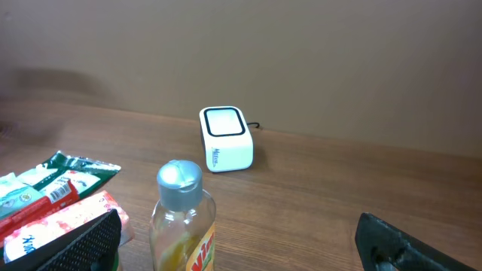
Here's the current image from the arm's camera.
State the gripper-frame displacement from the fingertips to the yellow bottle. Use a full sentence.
The hand-frame displacement from the fingertips to the yellow bottle is 4.1 cm to the left, 6.3 cm down and 5.8 cm forward.
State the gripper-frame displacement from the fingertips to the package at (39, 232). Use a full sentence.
The hand-frame displacement from the fingertips to the package at (39, 232) is 15.0 cm to the left, 7.1 cm down and 6.2 cm forward.
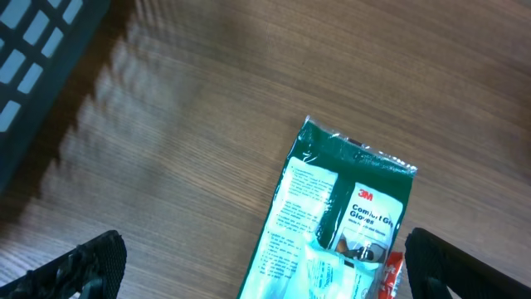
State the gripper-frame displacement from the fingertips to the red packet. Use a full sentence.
The hand-frame displacement from the fingertips to the red packet is 11.8 cm to the right, 14.4 cm down and 10.4 cm forward.
